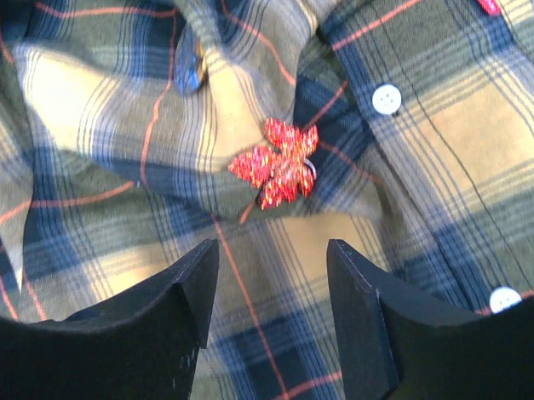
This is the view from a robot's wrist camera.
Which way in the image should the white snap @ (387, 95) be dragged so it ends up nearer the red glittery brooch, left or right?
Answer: left
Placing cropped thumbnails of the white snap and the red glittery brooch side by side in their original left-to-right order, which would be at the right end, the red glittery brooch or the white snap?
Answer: the white snap
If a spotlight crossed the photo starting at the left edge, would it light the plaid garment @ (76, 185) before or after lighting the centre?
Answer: before
